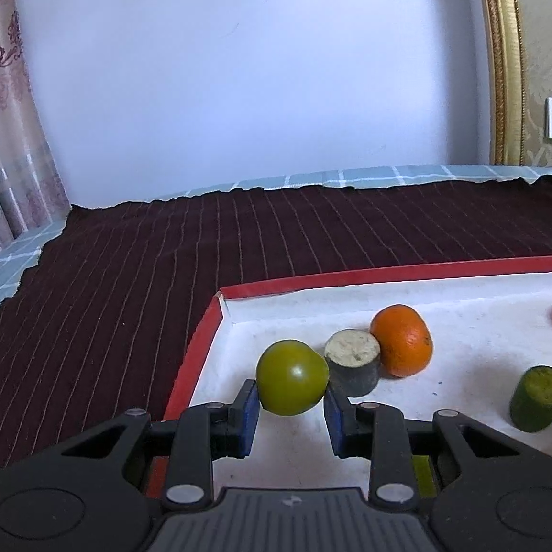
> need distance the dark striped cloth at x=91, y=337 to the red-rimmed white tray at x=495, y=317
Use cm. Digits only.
34.4
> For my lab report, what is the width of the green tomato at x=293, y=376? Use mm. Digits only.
29
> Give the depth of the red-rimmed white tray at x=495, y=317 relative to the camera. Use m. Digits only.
0.239
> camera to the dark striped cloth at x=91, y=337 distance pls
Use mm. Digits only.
294
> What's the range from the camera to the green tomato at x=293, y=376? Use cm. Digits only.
13.8
